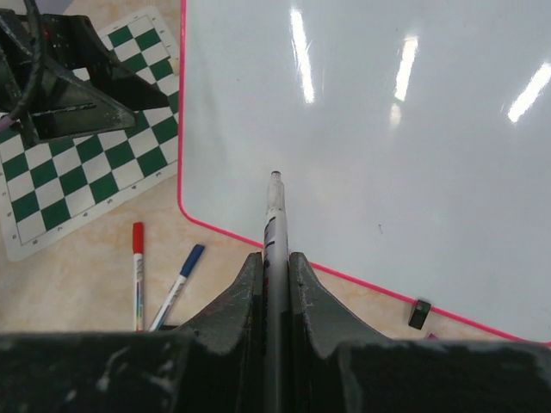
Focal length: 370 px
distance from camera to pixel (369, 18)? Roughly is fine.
Looks like 11 in.

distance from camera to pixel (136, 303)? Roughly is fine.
Looks like 17 in.

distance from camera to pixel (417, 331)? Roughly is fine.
Looks like 15 in.

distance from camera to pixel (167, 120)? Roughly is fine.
Looks like 21 in.

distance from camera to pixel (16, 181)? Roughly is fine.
Looks like 22 in.

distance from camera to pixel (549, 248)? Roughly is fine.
Looks like 11 in.

